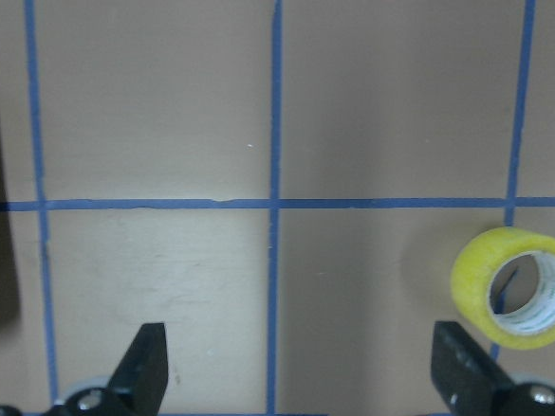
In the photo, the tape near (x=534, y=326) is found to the right of the gripper.
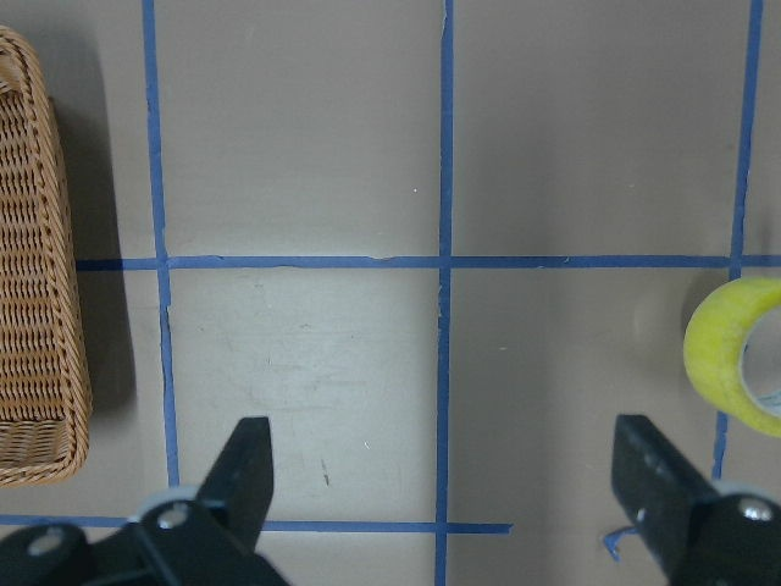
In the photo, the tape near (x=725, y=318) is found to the right of the gripper.
